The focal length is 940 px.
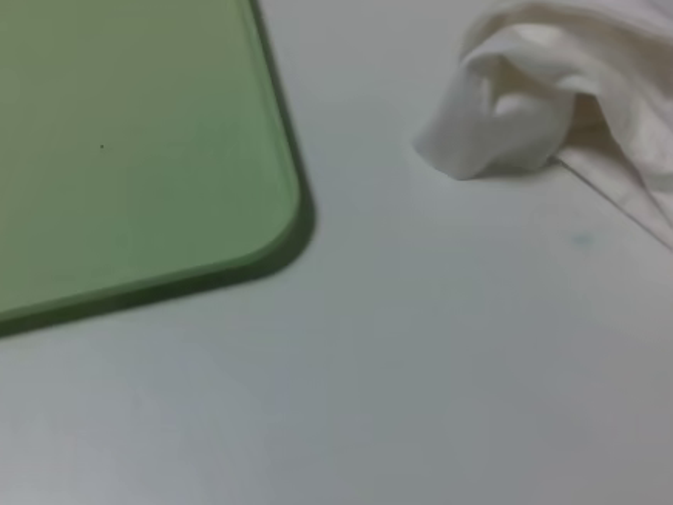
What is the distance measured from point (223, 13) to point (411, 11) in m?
0.081

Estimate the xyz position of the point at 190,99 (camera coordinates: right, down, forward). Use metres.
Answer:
(-0.059, -0.062, 0.383)

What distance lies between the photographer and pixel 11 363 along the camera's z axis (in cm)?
33.3

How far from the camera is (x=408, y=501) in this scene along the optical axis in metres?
0.306

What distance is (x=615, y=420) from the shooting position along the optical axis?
12.63 inches

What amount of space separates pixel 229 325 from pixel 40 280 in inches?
2.83

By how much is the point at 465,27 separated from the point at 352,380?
0.173 meters

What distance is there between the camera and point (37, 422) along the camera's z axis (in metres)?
0.321

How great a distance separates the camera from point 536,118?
343mm

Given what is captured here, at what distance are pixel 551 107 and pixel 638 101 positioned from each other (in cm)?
2.9

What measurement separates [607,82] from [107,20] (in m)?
0.209

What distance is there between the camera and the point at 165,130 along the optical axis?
1.229 ft

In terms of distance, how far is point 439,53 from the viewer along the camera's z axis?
15.82 inches

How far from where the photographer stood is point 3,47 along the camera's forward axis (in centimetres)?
39.7

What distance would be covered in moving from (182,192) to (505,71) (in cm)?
12.6

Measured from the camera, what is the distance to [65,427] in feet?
1.050

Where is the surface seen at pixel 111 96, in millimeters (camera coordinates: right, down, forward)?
(-92, -64, 383)

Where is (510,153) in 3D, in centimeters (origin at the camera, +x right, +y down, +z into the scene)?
(6.4, -3.7, 35.7)
